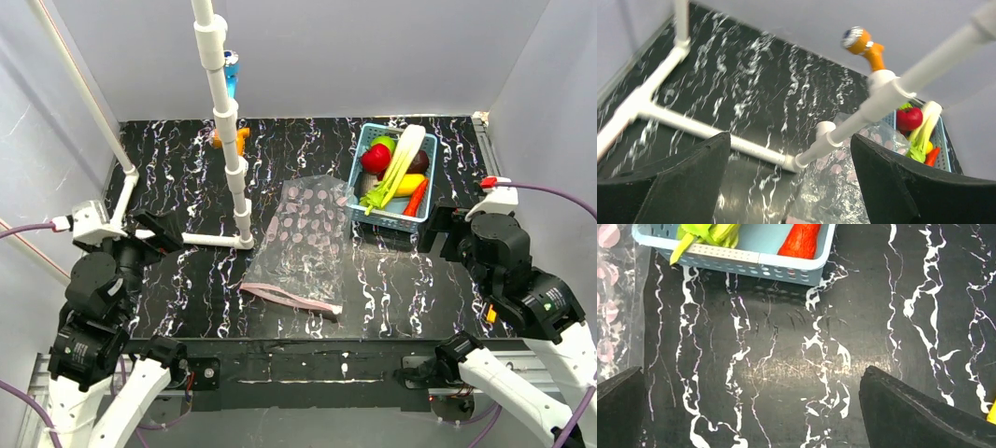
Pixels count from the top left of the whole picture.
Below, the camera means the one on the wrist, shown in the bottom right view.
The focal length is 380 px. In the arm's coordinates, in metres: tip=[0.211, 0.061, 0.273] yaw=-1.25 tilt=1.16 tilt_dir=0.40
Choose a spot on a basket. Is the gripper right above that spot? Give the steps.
Basket: pixel (735, 257)
Spot straight below the gripper: (795, 411)
Error right in the picture ~ -0.047 m
Error up in the picture ~ 0.143 m
Picture right, in the arm's axes = (cos(yaw), sin(yaw)) = (cos(-1.25), sin(-1.25)) = (0.315, -0.949)
Picture up, in the arm's axes = (-sin(yaw), cos(yaw)) = (0.949, 0.315)
Move = error right * picture right + error up * picture up = -0.047 * (0.315, -0.949) + 0.143 * (0.949, 0.315) = (0.121, 0.090) m
Goal = tip + move = (0.211, 0.061) + (0.121, 0.090) = (0.332, 0.151) m
Distance to move = sqrt(0.121**2 + 0.090**2) = 0.151 m
Lined up (within 0.02 m)? 0.151 >= 0.02, so no
